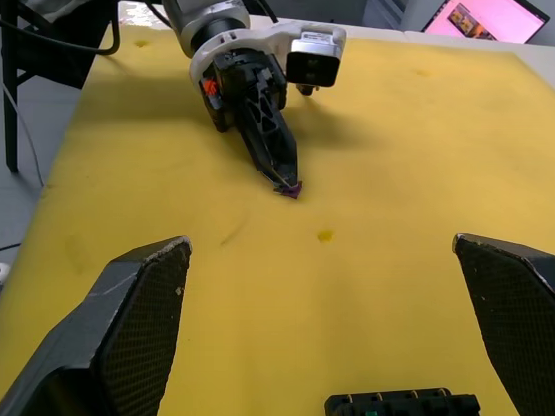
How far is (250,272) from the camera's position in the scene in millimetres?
231

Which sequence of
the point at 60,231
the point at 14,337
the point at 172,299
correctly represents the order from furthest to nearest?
the point at 60,231 → the point at 14,337 → the point at 172,299

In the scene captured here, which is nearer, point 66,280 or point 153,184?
point 66,280

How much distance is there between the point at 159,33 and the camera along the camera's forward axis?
426mm

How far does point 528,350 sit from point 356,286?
163mm

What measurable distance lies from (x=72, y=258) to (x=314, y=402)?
151 millimetres

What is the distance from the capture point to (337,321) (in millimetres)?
216

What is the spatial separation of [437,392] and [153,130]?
25.9 cm

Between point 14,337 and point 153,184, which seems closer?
point 14,337

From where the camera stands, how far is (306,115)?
1.168 feet

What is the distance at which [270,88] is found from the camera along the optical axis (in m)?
0.290

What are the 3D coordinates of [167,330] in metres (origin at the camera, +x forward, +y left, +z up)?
(0.085, 0.023, -0.026)

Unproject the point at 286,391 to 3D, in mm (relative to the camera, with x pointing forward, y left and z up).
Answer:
(188, -5, -88)

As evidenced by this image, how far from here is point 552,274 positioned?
0.069m

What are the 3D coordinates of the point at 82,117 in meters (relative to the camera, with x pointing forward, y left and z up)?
(0.312, 0.150, 0.070)

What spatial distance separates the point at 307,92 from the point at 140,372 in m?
0.337

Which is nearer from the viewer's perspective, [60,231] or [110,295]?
[110,295]

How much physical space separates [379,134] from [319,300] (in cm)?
18.6

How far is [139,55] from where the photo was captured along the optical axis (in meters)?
0.390

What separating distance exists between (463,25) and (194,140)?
3.494 feet

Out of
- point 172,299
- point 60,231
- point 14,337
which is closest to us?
point 172,299

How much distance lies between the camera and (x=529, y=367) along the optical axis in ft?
0.237

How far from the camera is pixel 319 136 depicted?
336mm
